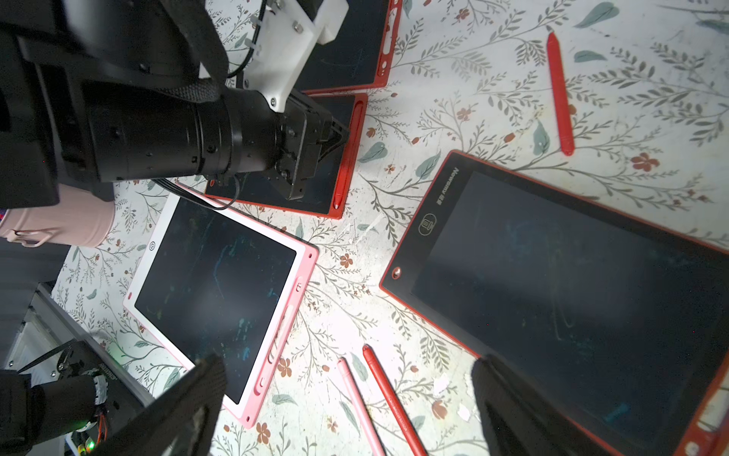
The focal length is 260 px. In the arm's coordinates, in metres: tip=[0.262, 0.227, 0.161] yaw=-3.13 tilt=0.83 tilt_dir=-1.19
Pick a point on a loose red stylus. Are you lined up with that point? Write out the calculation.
Loose red stylus: pixel (388, 391)
Going straight down, the gripper lands at: (416, 333)
Gap right in the image ≈ -0.027 m
Gap up in the image ≈ -0.045 m
Image right, in the arm's axes = (cos(yaw), sin(yaw)) = (cos(-3.13), sin(-3.13)) = (-1.000, -0.012)
Image up, in the arm's axes = (-sin(yaw), cos(yaw)) = (0.012, -1.000)
Move = gap right × image right + gap up × image up = -0.027 × (-1.000, -0.012) + (-0.045) × (0.012, -1.000) = (0.026, 0.045) m
Goal = tip + move = (0.262, 0.227) + (0.026, 0.045) = (0.288, 0.272) m
Distance to move = √(0.026² + 0.045²) = 0.052 m
Lined up (within 0.02 m)? 0.052 ≥ 0.02, so no
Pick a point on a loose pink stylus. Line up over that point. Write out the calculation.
Loose pink stylus: pixel (357, 395)
Going straight down, the gripper lands at: (416, 333)
Gap right in the image ≈ -0.056 m
Gap up in the image ≈ -0.051 m
Image right, in the arm's axes = (cos(yaw), sin(yaw)) = (cos(-3.13), sin(-3.13)) = (-1.000, -0.012)
Image up, in the arm's axes = (-sin(yaw), cos(yaw)) = (0.012, -1.000)
Move = gap right × image right + gap up × image up = -0.056 × (-1.000, -0.012) + (-0.051) × (0.012, -1.000) = (0.055, 0.052) m
Goal = tip + move = (0.262, 0.227) + (0.055, 0.052) = (0.317, 0.279) m
Distance to move = √(0.055² + 0.052²) = 0.076 m
Lined up to begin with (within 0.02 m)? 0.076 ≥ 0.02, so no
